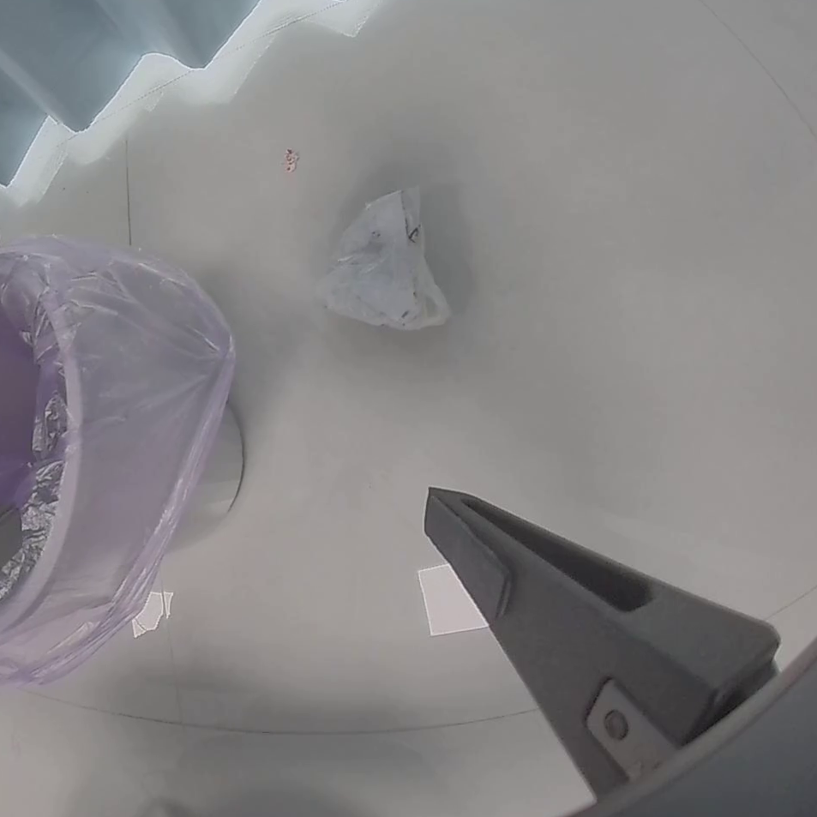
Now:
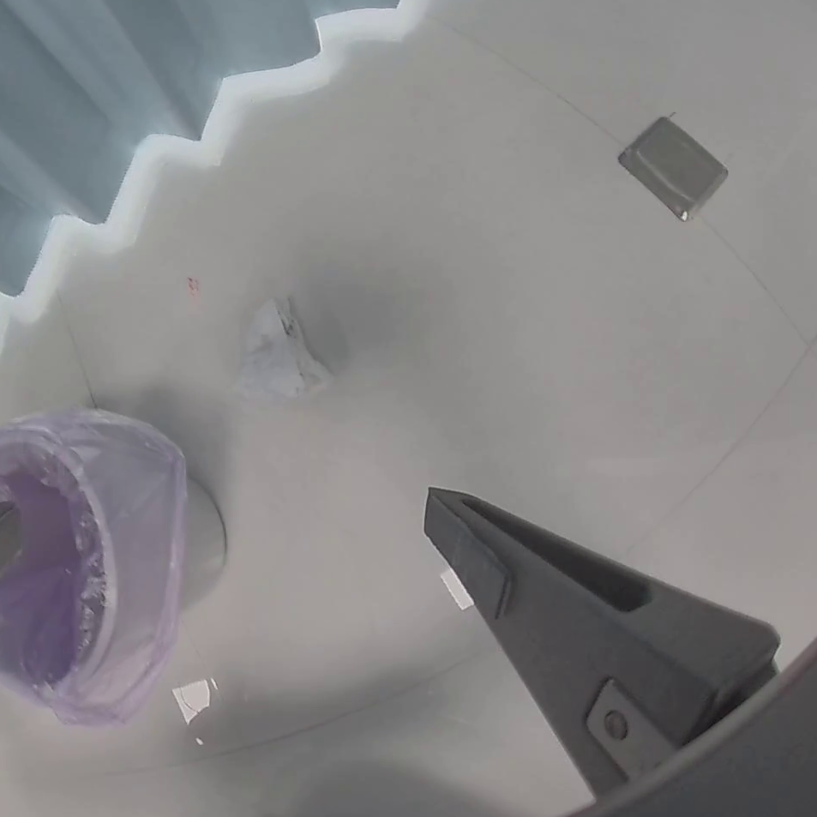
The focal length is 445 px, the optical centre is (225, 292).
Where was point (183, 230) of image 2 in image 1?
[294, 95]
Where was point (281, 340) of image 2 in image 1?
[398, 244]
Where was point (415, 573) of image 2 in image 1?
[467, 597]
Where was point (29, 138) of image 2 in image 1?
out of view
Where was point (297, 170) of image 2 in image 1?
[455, 60]
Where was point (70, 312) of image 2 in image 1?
[135, 162]
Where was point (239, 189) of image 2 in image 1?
[376, 65]
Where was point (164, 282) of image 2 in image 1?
[255, 149]
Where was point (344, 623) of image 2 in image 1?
[356, 629]
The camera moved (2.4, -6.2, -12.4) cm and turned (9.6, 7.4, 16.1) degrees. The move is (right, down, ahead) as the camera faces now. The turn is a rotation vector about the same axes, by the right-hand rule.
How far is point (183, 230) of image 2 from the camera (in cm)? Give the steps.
Match in image 1: (294, 95)
Lens distortion: too large to triangulate
Estimated depth ≈ 68.3 cm
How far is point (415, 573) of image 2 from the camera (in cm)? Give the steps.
Match in image 1: (467, 597)
Lens distortion: too large to triangulate
Estimated depth ≈ 38.6 cm
